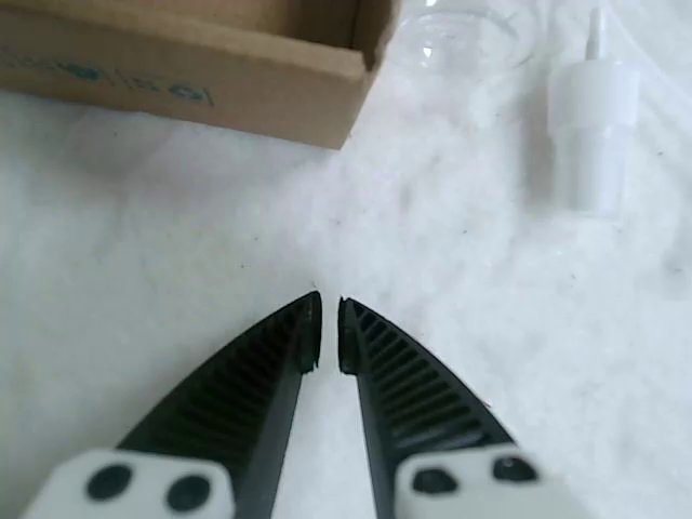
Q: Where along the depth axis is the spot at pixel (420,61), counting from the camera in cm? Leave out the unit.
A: 14.9
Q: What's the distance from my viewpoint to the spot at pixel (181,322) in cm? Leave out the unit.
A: 13.9
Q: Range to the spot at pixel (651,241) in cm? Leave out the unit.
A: 15.6
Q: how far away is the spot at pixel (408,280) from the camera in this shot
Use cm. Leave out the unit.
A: 14.7
